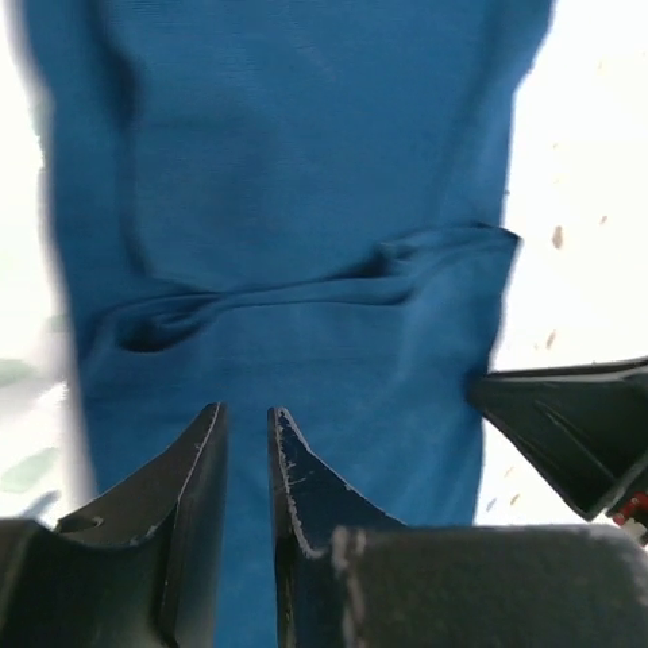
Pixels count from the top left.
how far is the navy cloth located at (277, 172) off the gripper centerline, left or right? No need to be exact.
right by 0.01 meters
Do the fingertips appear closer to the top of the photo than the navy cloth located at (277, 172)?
no
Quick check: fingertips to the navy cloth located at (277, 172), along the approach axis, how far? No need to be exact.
roughly 0.09 meters
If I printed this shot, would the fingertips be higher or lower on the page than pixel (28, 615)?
higher
